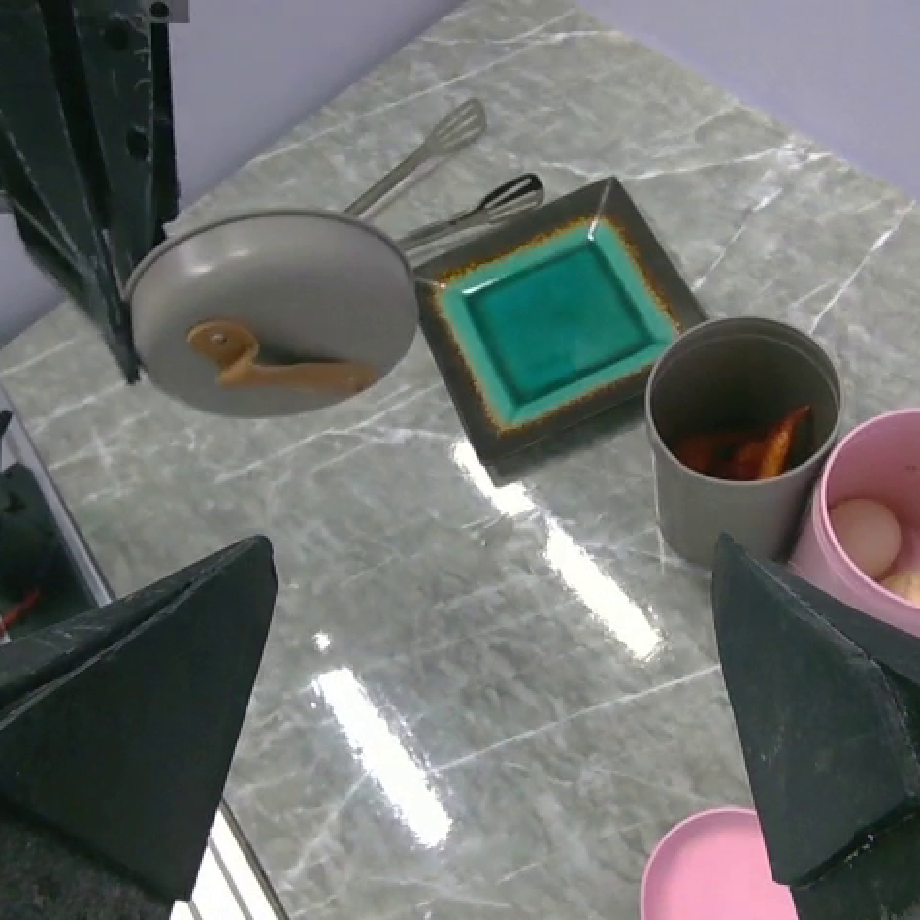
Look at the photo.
gripper nearer the pink lid @ 709,882 vs the round grey lid @ 317,282: The round grey lid.
